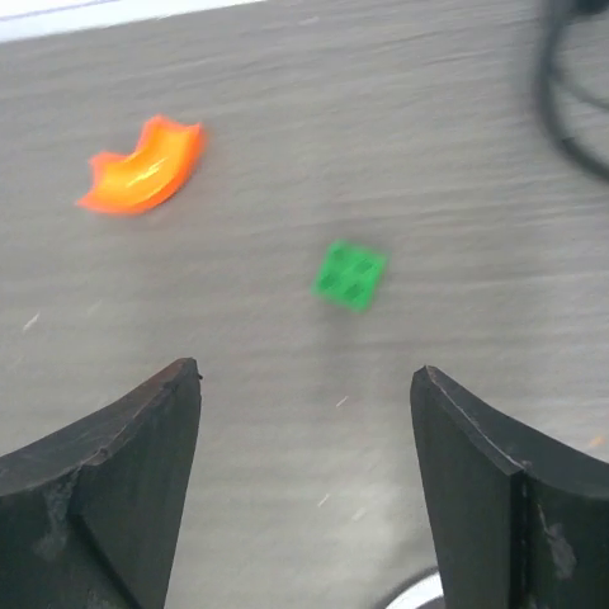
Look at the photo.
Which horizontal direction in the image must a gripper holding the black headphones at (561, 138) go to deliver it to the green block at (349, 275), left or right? left
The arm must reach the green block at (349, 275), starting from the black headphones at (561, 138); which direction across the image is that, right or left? left
